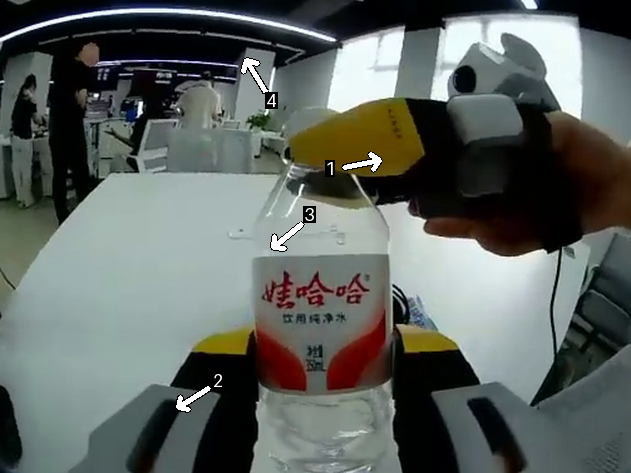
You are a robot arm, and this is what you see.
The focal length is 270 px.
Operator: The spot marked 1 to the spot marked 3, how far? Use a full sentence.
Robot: The straight-line distance between the spot marked 1 and the spot marked 3 is 4.9 centimeters.
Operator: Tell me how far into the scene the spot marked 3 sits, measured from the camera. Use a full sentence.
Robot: From the viewpoint of this photo, the spot marked 3 is 9.4 centimeters away.
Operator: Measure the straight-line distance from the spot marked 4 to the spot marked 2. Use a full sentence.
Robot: From the spot marked 4 to the spot marked 2 it is 647.5 centimeters.
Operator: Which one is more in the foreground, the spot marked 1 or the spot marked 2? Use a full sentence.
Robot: From the camera's viewpoint, the closer of the spot marked 1 and the spot marked 2 is the spot marked 2.
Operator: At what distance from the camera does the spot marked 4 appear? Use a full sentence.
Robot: The spot marked 4 is at a depth of 489.7 centimeters.
